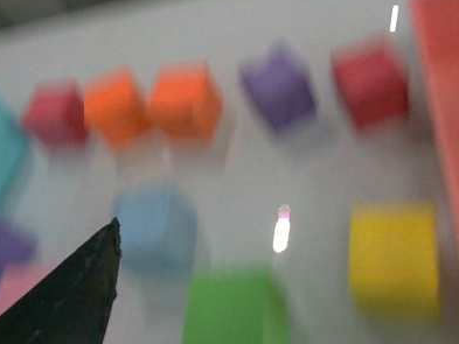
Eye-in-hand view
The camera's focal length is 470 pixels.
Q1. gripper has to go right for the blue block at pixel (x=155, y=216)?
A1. no

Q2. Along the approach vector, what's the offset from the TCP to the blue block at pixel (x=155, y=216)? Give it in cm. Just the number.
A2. 23.2

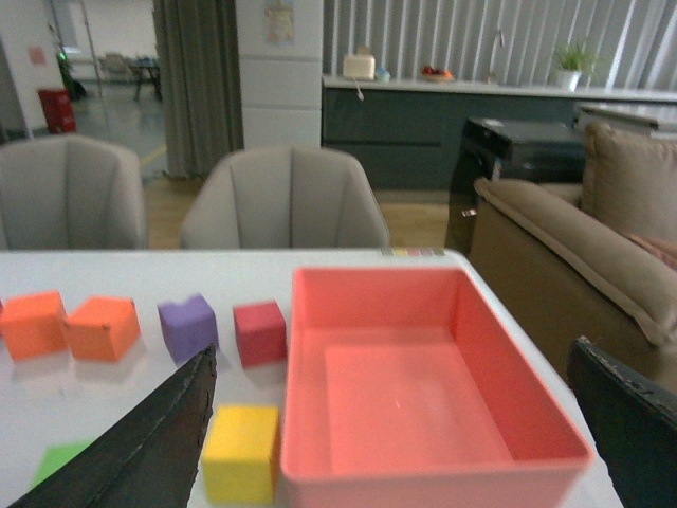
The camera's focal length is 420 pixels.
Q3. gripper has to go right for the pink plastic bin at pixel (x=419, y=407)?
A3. yes

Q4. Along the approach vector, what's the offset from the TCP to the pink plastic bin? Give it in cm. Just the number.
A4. 26.8

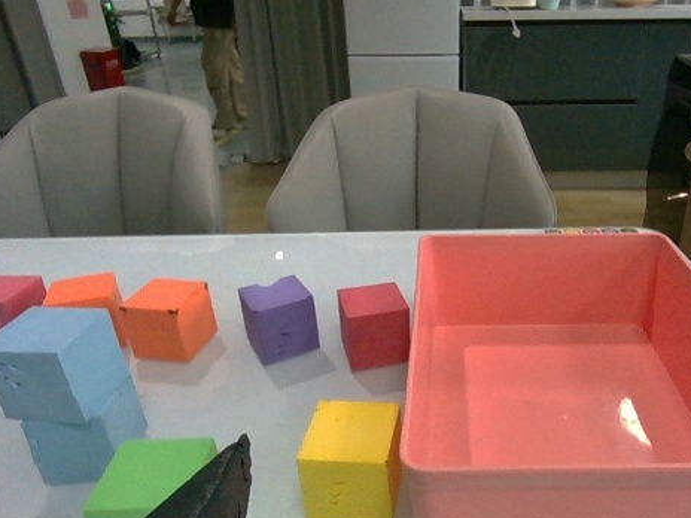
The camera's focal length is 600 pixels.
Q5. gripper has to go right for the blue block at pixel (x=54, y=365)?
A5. no

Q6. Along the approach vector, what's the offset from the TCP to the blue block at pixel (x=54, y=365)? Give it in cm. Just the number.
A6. 24.3

